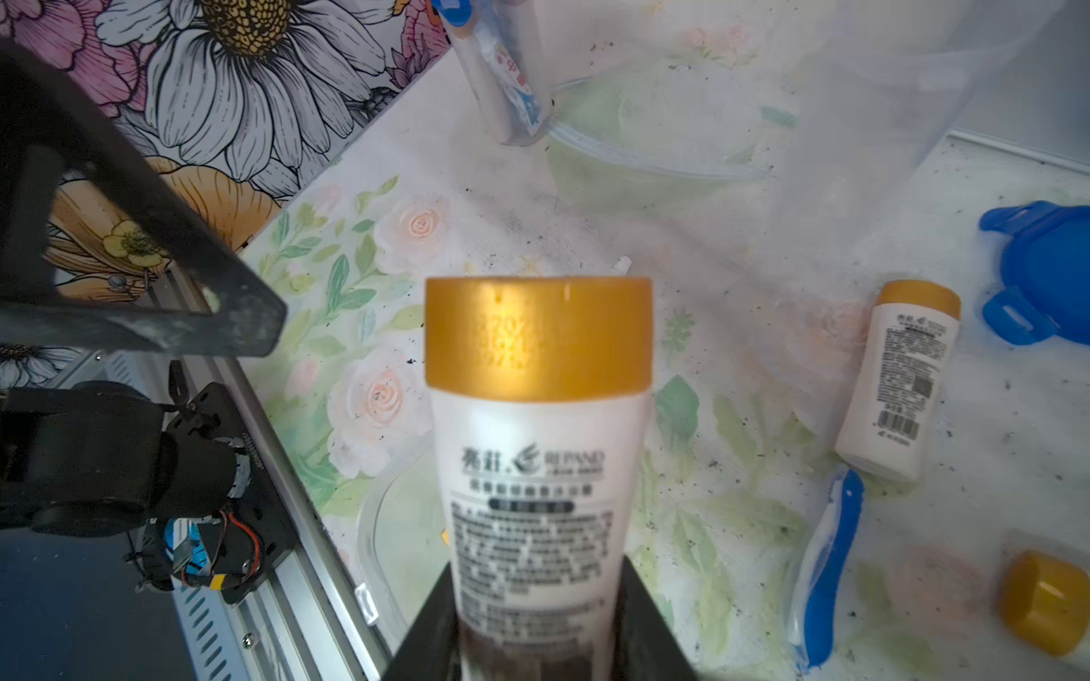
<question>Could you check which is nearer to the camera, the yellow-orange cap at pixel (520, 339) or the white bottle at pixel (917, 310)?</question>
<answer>The yellow-orange cap.</answer>
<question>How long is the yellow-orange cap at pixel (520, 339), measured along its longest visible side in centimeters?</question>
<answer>About 4.1 cm.</answer>
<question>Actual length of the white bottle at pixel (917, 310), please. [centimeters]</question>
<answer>About 11.7 cm.</answer>
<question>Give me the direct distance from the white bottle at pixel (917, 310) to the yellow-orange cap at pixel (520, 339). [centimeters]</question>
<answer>About 29.3 cm.</answer>
